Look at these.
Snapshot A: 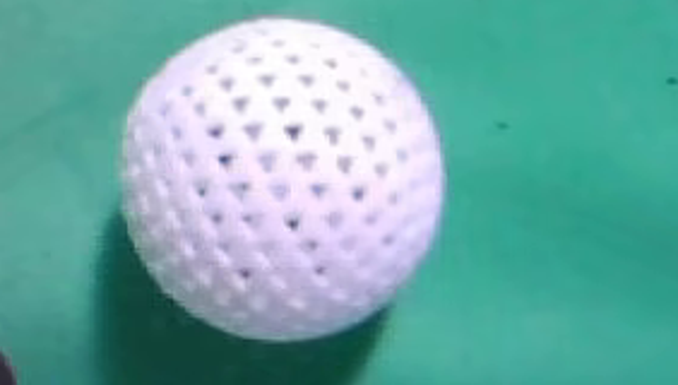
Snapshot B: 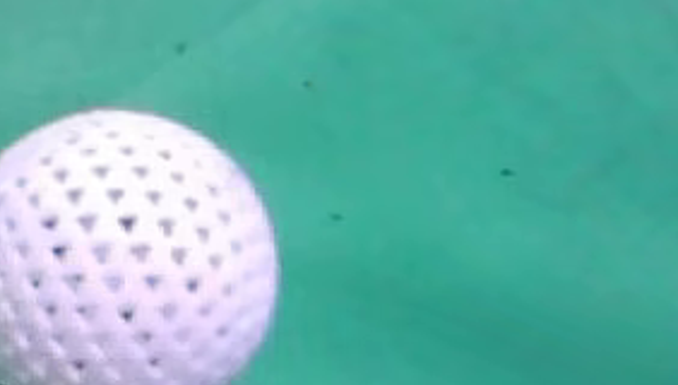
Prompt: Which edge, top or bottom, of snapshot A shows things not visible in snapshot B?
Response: bottom

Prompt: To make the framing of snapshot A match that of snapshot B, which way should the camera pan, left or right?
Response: right

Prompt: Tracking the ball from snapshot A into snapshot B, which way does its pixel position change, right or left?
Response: left

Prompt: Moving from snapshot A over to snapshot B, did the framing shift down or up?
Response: up

